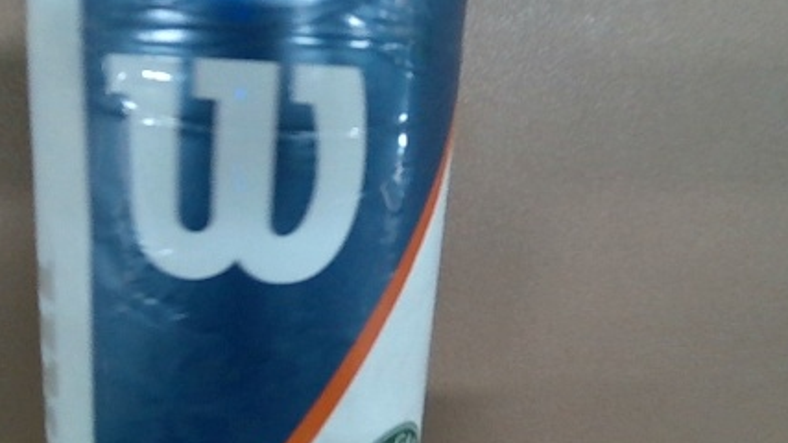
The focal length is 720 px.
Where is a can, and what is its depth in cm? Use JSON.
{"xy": [242, 56], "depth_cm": 9.1}
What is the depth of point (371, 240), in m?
0.104
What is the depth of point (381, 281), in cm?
10.6
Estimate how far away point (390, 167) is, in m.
0.103
